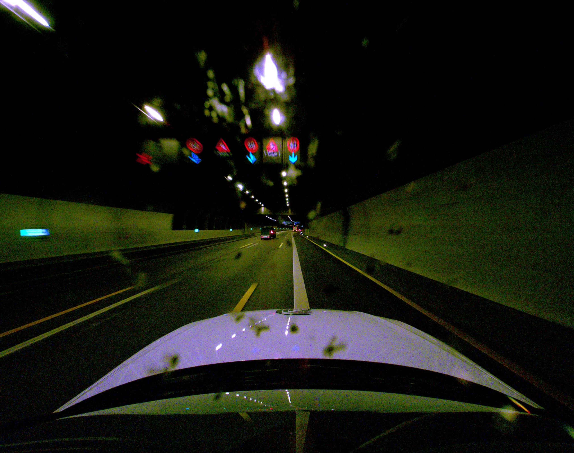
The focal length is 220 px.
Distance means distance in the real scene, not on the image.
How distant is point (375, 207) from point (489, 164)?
634 cm

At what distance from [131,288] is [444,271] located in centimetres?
832

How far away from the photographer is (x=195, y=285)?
605 centimetres

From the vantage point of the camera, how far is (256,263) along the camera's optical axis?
9718 mm

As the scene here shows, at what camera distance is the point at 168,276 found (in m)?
7.21

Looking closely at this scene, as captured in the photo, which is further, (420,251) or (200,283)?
(420,251)

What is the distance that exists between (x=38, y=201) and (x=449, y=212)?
57.0ft

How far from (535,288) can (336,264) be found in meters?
6.18

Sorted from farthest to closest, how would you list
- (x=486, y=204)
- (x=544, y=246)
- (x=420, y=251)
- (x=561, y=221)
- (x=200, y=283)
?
(x=420, y=251), (x=200, y=283), (x=486, y=204), (x=544, y=246), (x=561, y=221)

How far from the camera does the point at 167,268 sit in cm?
880

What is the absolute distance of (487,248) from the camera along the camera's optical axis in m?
4.59

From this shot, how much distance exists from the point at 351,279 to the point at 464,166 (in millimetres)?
3986

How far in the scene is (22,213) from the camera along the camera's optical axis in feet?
34.2

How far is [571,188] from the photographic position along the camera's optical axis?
3.18m

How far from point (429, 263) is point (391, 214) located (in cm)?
311

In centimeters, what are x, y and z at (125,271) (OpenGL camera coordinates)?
(-599, -164, -817)

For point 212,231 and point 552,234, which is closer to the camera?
point 552,234

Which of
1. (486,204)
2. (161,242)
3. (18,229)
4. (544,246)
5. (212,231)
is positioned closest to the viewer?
(544,246)

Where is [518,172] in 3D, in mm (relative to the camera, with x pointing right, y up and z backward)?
(4165, 960, -3835)

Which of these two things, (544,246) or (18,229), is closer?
(544,246)

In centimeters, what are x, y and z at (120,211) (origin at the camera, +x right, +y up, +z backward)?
(-1218, 111, -1613)

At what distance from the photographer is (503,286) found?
4102 millimetres

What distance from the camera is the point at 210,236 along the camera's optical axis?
3372 centimetres
